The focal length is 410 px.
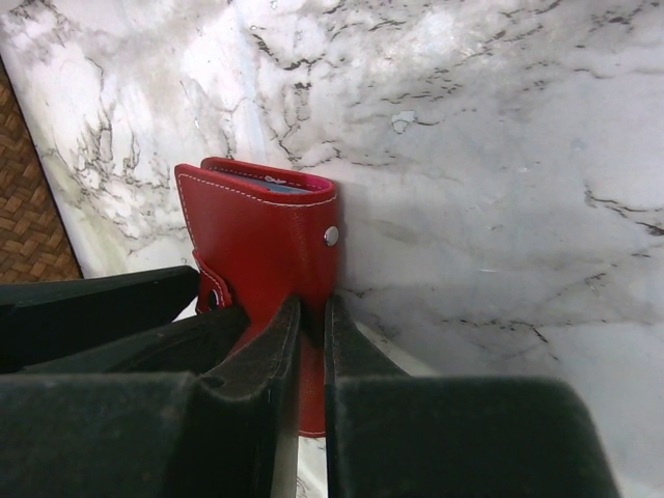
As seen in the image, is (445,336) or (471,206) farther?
(445,336)

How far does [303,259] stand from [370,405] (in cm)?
10.1

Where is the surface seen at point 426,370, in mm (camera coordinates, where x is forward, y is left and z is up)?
(138, -31, -41)

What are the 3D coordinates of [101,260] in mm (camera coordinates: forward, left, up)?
(306, 177, -7)

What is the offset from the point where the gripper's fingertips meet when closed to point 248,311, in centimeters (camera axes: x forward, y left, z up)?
(1.8, 2.9, -0.5)

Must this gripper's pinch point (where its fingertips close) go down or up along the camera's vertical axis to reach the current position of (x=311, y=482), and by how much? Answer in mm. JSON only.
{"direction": "down", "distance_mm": 37}

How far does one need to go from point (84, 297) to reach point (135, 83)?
0.351ft

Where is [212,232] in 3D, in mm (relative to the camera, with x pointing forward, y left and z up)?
(158, 48, 7)

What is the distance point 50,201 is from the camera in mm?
321

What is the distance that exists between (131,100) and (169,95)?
35mm

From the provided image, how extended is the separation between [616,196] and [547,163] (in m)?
0.016

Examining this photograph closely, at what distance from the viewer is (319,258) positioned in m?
0.133

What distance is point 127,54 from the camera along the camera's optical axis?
186mm

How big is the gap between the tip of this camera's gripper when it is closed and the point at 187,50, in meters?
0.112

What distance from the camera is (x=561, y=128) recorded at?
0.089m

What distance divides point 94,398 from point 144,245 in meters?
0.235

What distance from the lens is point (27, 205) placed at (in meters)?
0.309

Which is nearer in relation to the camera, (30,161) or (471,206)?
(471,206)

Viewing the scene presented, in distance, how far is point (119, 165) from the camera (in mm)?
231

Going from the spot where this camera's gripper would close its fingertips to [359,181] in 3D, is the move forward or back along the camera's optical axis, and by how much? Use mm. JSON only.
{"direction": "back", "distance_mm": 20}

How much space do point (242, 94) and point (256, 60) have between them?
0.015 metres

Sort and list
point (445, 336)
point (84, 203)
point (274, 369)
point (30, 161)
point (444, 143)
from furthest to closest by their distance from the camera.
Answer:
1. point (30, 161)
2. point (84, 203)
3. point (445, 336)
4. point (444, 143)
5. point (274, 369)

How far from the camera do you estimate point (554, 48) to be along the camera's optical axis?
0.085 m

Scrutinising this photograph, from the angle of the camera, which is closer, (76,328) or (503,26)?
(503,26)

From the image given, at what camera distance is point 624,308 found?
0.093 meters

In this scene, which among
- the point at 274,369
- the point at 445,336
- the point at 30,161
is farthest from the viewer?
the point at 30,161

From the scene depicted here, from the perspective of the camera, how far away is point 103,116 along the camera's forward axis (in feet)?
0.731
